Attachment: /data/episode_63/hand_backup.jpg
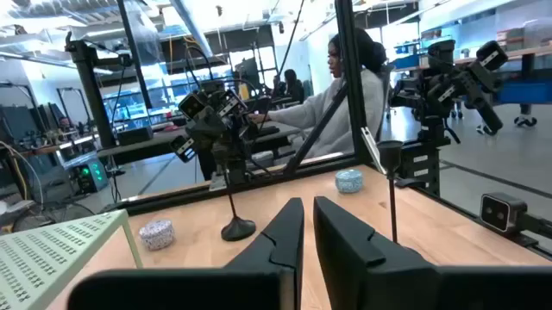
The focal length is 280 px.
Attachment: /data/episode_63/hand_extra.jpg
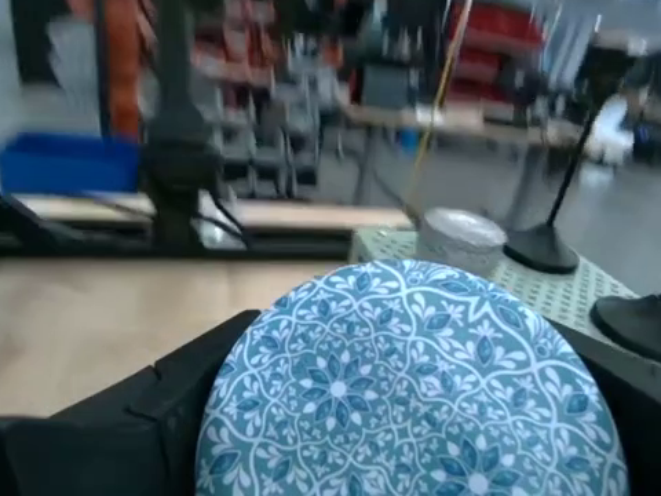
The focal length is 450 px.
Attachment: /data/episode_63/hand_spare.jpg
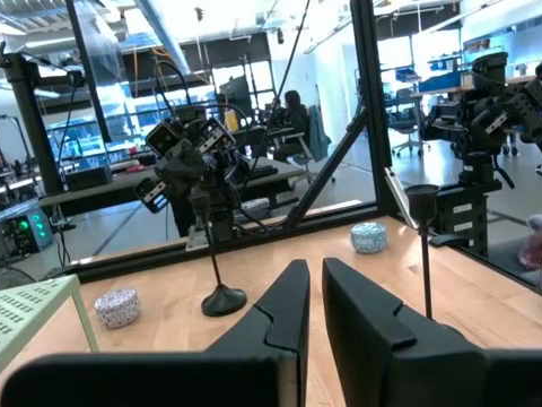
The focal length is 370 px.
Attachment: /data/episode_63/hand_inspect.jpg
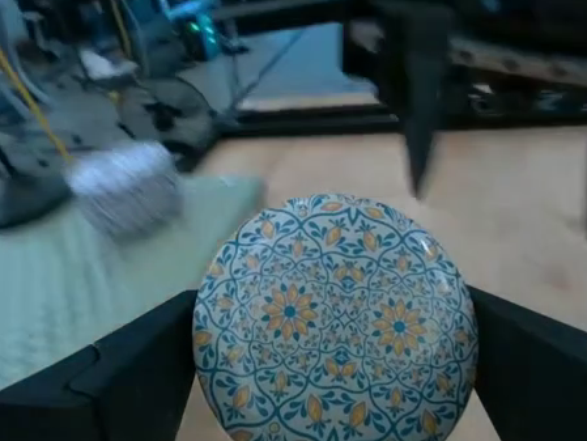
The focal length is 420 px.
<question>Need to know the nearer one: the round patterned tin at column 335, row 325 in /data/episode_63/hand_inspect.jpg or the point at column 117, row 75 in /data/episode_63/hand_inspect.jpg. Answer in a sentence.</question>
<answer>Between the round patterned tin at column 335, row 325 in /data/episode_63/hand_inspect.jpg and the point at column 117, row 75 in /data/episode_63/hand_inspect.jpg, the lens is nearest to the round patterned tin at column 335, row 325 in /data/episode_63/hand_inspect.jpg.</answer>
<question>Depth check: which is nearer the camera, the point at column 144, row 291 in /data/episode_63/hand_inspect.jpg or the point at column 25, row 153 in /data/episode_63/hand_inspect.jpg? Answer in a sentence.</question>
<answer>The nearer to the camera, of the point at column 144, row 291 in /data/episode_63/hand_inspect.jpg and the point at column 25, row 153 in /data/episode_63/hand_inspect.jpg, is the point at column 144, row 291 in /data/episode_63/hand_inspect.jpg.</answer>
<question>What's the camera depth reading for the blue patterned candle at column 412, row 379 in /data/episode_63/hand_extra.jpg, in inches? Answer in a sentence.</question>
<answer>Measured from the camera, the blue patterned candle at column 412, row 379 in /data/episode_63/hand_extra.jpg is 2.6 inches away.</answer>
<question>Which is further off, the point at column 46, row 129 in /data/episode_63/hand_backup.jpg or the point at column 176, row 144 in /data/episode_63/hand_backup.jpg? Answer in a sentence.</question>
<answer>For the point at column 46, row 129 in /data/episode_63/hand_backup.jpg versus the point at column 176, row 144 in /data/episode_63/hand_backup.jpg, the deeper object is the point at column 46, row 129 in /data/episode_63/hand_backup.jpg.</answer>
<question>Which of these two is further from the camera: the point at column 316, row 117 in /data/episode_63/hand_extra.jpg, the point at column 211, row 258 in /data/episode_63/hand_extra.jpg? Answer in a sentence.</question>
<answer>Measured from the camera, the farther of the point at column 316, row 117 in /data/episode_63/hand_extra.jpg and the point at column 211, row 258 in /data/episode_63/hand_extra.jpg is the point at column 316, row 117 in /data/episode_63/hand_extra.jpg.</answer>
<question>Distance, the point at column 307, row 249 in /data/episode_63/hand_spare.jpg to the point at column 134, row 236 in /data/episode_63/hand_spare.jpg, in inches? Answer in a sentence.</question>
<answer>The distance of the point at column 307, row 249 in /data/episode_63/hand_spare.jpg from the point at column 134, row 236 in /data/episode_63/hand_spare.jpg is about 124.4 inches.</answer>
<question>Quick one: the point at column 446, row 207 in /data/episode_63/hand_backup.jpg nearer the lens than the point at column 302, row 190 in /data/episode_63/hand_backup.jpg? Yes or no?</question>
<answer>Yes.</answer>
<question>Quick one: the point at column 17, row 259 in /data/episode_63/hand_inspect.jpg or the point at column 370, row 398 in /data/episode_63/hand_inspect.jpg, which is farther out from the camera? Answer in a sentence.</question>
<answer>Of the point at column 370, row 398 in /data/episode_63/hand_inspect.jpg and the point at column 17, row 259 in /data/episode_63/hand_inspect.jpg, the more remote from the camera is the point at column 17, row 259 in /data/episode_63/hand_inspect.jpg.</answer>
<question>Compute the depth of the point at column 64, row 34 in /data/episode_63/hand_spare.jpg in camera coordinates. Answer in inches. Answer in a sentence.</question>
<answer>Seen from the camera, the point at column 64, row 34 in /data/episode_63/hand_spare.jpg lies at a depth of 163.9 inches.</answer>
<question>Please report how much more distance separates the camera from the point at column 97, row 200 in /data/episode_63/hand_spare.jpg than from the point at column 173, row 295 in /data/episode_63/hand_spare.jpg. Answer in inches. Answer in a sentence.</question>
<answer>Behind the point at column 173, row 295 in /data/episode_63/hand_spare.jpg, at a greater camera distance, sits the point at column 97, row 200 in /data/episode_63/hand_spare.jpg, by 18.0 inches.</answer>
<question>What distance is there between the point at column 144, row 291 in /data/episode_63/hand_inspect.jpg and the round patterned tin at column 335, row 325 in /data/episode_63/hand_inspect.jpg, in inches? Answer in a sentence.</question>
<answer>The 3D distance between the point at column 144, row 291 in /data/episode_63/hand_inspect.jpg and the round patterned tin at column 335, row 325 in /data/episode_63/hand_inspect.jpg comes to 6.0 inches.</answer>
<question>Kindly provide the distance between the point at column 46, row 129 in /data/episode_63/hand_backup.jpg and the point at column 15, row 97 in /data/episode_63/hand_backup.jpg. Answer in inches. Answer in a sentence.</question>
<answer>The distance from the point at column 46, row 129 in /data/episode_63/hand_backup.jpg to the point at column 15, row 97 in /data/episode_63/hand_backup.jpg is 22.3 inches.</answer>
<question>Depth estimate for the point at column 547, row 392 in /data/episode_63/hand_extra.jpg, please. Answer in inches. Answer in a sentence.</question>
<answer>The depth at the point at column 547, row 392 in /data/episode_63/hand_extra.jpg is 2.5 inches.</answer>
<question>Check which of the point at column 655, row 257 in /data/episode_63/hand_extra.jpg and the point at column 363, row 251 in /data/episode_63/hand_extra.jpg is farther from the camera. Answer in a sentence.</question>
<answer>Comparing how far the point at column 655, row 257 in /data/episode_63/hand_extra.jpg and the point at column 363, row 251 in /data/episode_63/hand_extra.jpg are from the camera, the farther is the point at column 655, row 257 in /data/episode_63/hand_extra.jpg.</answer>
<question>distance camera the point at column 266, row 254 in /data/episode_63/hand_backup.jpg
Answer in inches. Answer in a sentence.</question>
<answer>The photo places the point at column 266, row 254 in /data/episode_63/hand_backup.jpg at a depth of 2.5 inches.</answer>
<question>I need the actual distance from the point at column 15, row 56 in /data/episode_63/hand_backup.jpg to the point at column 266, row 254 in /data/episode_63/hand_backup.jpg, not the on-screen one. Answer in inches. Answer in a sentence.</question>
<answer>A string stretched from the point at column 15, row 56 in /data/episode_63/hand_backup.jpg to the point at column 266, row 254 in /data/episode_63/hand_backup.jpg would measure 220.3 inches.</answer>
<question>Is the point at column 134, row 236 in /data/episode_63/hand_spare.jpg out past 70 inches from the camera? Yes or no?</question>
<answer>Yes.</answer>
